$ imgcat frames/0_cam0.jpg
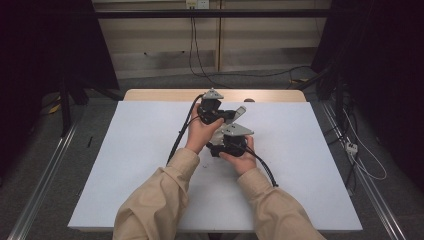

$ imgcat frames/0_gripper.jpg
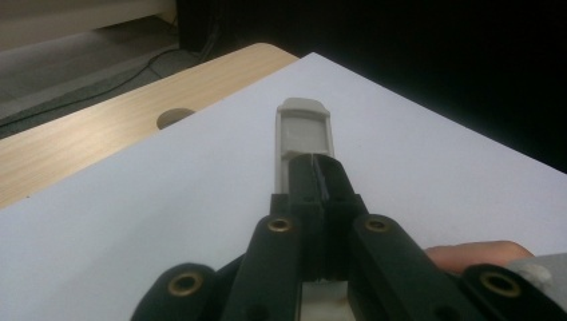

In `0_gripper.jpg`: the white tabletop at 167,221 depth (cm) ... 22.9
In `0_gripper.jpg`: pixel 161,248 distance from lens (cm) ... 21.4
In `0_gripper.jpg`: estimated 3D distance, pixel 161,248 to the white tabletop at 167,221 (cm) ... 2.3
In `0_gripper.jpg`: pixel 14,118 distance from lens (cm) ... 114.8
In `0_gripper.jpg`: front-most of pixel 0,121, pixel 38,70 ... pixel 0,121
